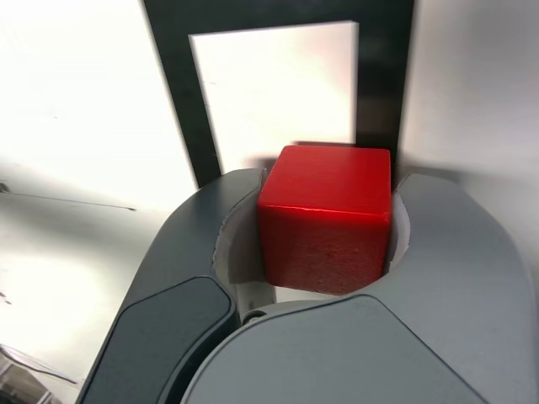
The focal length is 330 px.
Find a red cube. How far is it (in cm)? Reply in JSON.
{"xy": [325, 220], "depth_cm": 9.8}
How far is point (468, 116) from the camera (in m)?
0.112
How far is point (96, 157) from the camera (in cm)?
18.5
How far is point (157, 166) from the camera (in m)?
0.173
